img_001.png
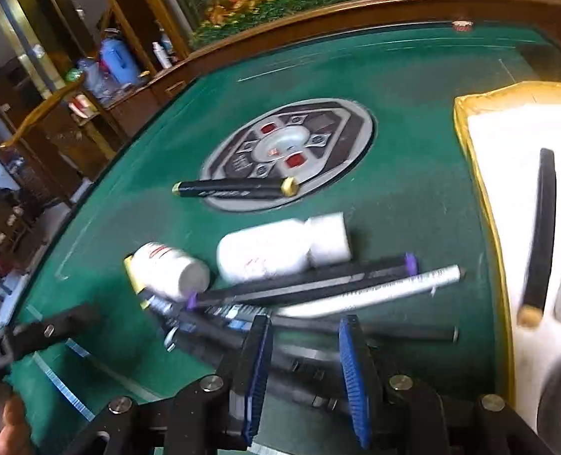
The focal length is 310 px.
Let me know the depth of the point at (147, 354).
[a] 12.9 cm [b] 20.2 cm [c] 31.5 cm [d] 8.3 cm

[b]

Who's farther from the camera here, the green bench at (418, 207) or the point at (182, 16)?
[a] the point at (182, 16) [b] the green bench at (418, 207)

[a]

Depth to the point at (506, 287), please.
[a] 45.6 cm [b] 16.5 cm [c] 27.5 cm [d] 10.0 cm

[d]

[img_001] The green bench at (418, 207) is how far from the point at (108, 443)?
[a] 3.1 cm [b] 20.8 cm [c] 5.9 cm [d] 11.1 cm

[b]

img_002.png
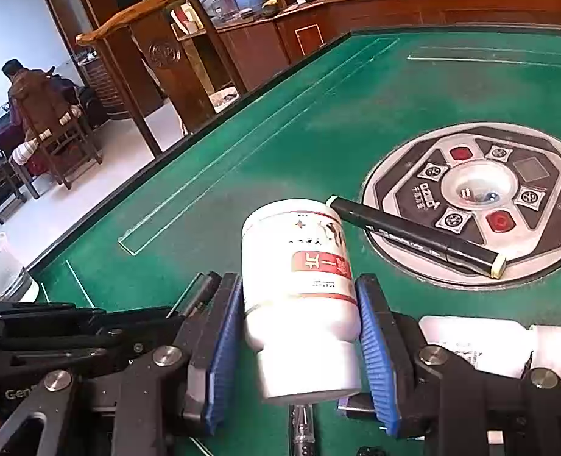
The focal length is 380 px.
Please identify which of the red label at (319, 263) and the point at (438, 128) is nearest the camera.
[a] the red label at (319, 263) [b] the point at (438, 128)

[a]

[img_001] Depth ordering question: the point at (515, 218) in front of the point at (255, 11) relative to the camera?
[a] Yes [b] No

[a]

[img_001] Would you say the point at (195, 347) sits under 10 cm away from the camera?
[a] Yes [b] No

[b]

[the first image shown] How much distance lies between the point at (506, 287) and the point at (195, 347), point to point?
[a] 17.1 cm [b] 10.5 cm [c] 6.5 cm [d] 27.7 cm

[a]

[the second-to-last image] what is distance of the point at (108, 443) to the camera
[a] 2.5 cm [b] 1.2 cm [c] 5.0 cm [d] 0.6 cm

[c]

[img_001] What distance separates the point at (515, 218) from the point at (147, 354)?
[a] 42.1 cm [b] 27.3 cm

[b]

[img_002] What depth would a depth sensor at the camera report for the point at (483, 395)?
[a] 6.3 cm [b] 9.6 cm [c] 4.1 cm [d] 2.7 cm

[a]

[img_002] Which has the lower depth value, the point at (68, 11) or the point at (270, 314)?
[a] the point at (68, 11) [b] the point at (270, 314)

[b]

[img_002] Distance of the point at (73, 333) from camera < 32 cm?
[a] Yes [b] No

[a]

